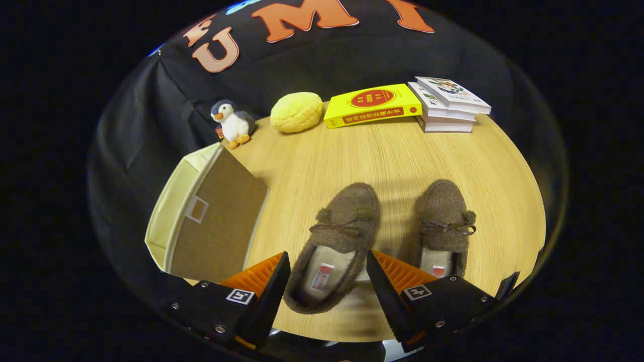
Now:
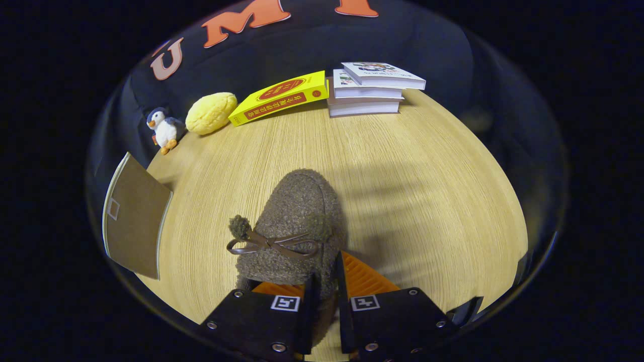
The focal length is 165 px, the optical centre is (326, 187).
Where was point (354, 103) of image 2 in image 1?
[441, 121]
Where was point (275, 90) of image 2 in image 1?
[367, 99]
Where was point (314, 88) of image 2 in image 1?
[412, 105]
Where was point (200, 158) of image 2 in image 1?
[297, 156]
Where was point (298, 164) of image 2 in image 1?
[415, 173]
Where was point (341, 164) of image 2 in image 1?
[446, 175]
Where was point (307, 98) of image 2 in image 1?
[404, 113]
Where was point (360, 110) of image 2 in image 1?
[446, 128]
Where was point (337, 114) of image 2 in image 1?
[430, 130]
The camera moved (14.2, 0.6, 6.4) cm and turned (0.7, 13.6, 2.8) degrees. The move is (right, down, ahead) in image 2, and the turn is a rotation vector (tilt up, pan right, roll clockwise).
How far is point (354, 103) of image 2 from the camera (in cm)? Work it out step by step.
In image 1: (441, 121)
Lens distortion: too large to triangulate
Estimated depth ≈ 29.7 cm
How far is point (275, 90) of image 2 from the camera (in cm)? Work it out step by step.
In image 1: (367, 99)
Lens distortion: too large to triangulate
Estimated depth ≈ 34.8 cm
